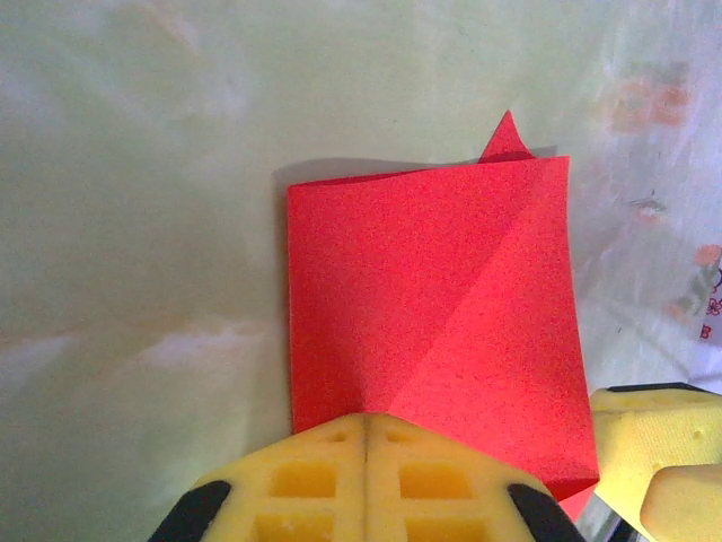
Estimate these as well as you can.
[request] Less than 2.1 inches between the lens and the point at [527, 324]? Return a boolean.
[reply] False
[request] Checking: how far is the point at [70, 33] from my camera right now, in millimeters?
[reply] Its depth is about 46 millimeters.
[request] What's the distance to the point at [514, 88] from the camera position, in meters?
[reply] 0.108 meters from the camera.
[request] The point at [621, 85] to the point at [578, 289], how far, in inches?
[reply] Estimated: 3.0 inches.
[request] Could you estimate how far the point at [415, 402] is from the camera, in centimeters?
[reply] The depth is 10.2 centimeters.
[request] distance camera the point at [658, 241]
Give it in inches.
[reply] It's about 9.9 inches away.
